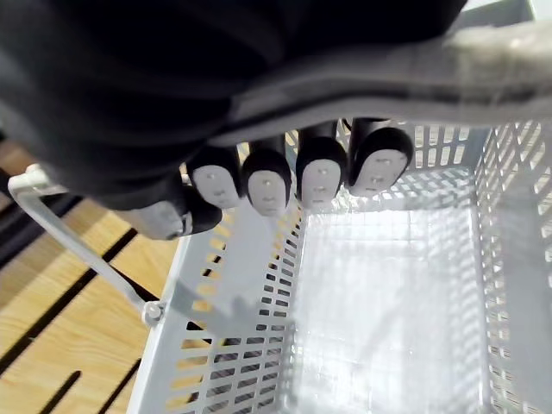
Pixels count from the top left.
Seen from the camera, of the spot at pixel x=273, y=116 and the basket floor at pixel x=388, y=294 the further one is the basket floor at pixel x=388, y=294.
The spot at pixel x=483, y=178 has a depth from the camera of 26.6cm.
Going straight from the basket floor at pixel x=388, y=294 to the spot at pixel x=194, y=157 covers 29.8cm.
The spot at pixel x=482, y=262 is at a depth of 26.6cm.
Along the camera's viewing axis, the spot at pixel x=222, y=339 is 23.7cm out.
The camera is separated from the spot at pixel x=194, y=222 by 9.7cm.
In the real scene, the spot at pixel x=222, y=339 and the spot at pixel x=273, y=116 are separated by 22.6cm, point to point.
